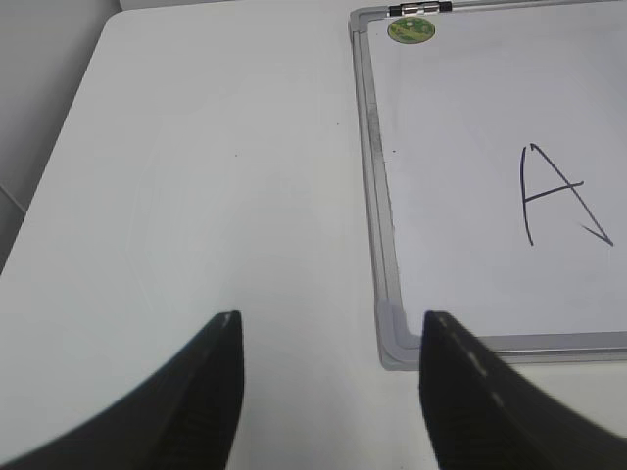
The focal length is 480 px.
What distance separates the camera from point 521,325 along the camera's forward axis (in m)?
0.343

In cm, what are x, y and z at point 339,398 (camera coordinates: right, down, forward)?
(1.7, 12.0, 32.5)

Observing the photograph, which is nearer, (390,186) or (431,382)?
(431,382)

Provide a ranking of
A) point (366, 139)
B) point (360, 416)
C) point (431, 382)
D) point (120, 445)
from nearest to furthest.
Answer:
point (120, 445)
point (431, 382)
point (360, 416)
point (366, 139)

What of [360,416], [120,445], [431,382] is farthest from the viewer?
[360,416]

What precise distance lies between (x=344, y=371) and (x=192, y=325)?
0.394 ft

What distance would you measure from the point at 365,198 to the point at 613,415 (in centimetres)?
23.4

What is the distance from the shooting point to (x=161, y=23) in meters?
0.635

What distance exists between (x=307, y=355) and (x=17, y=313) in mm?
236

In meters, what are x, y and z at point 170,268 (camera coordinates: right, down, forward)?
(-0.118, 0.041, 0.400)

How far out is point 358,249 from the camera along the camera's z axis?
394 millimetres

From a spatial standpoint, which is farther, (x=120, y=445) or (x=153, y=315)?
(x=153, y=315)

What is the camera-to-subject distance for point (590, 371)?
1.051 ft

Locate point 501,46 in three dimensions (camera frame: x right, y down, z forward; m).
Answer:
(0.207, -0.190, 0.536)

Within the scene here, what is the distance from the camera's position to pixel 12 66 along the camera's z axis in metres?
0.523

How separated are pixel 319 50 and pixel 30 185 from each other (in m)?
0.358

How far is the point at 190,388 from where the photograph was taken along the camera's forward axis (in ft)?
0.267

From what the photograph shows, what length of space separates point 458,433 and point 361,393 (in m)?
0.247

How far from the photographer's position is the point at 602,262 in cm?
36.6

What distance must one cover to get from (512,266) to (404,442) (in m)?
0.156

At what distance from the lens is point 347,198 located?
427 millimetres

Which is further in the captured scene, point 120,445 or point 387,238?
point 387,238

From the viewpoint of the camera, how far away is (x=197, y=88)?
21.42 inches
